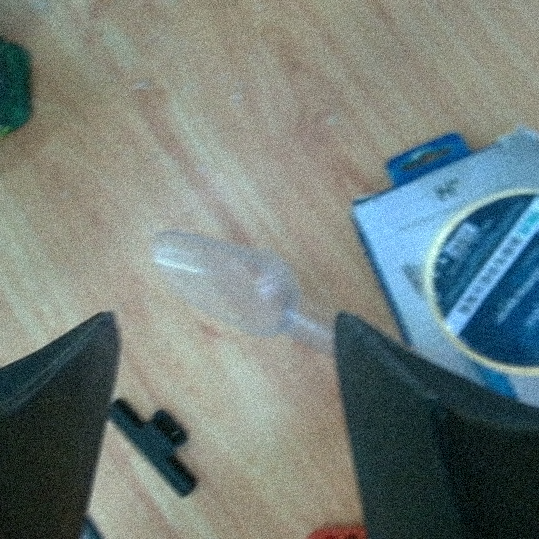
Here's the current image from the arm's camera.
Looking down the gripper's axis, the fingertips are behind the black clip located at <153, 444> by 0.062 m.
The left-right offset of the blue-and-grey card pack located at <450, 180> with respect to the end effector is 0.147 m to the right.
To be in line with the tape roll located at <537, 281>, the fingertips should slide 0.172 m to the right.
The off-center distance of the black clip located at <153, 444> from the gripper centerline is 0.055 m to the left.
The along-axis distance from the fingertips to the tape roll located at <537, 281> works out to 0.076 m.
